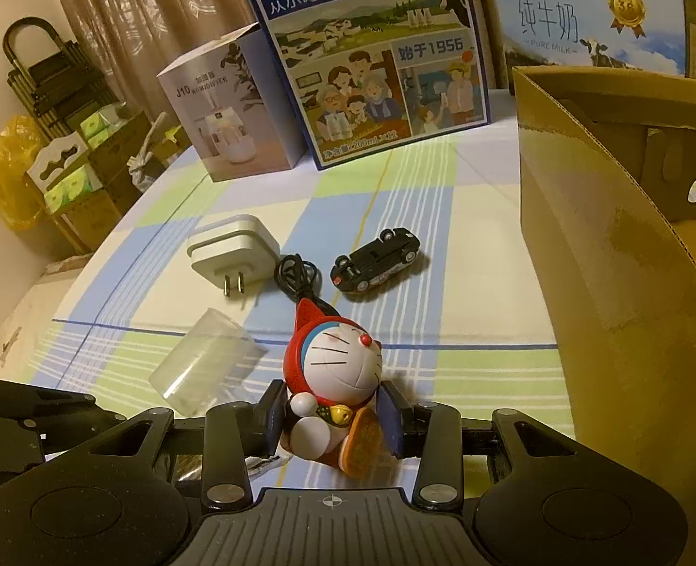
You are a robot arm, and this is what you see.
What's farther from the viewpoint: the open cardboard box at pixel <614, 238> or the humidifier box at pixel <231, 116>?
the humidifier box
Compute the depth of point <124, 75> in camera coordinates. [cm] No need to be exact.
134 centimeters
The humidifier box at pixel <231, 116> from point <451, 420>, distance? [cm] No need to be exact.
42 centimeters
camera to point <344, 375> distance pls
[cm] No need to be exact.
13 centimeters
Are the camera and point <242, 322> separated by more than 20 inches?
no
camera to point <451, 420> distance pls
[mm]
85 millimeters
